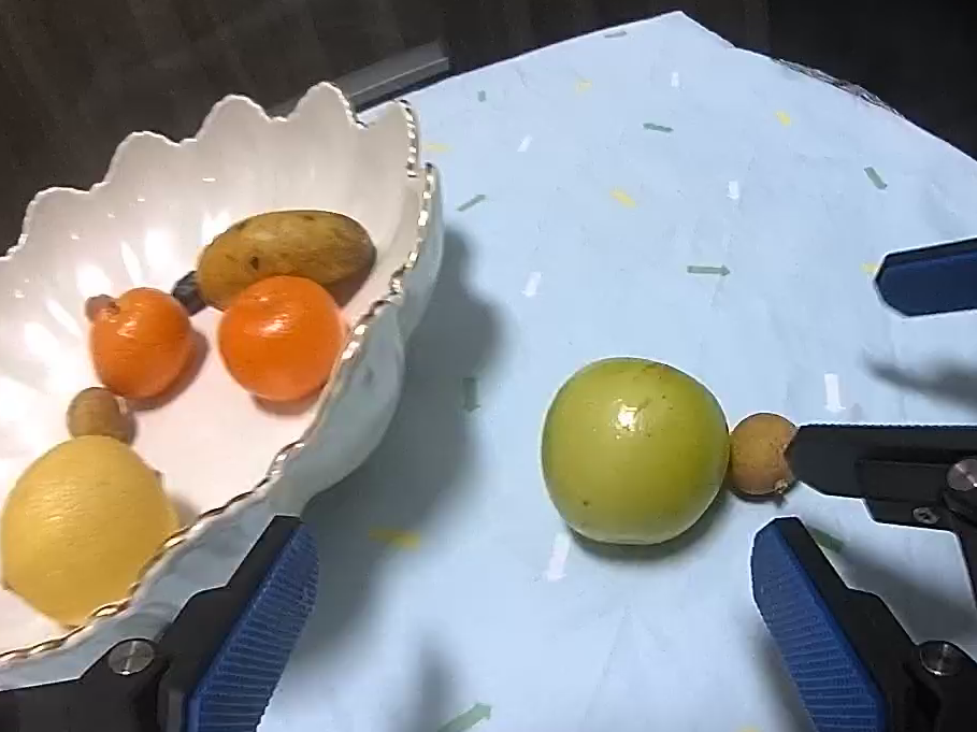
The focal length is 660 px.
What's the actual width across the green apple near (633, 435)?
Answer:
For the green apple near (633, 435), the width is 4.5 centimeters.
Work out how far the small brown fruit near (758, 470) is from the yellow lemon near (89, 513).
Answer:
As the crow flies, the small brown fruit near (758, 470) to the yellow lemon near (89, 513) is 18.2 centimeters.
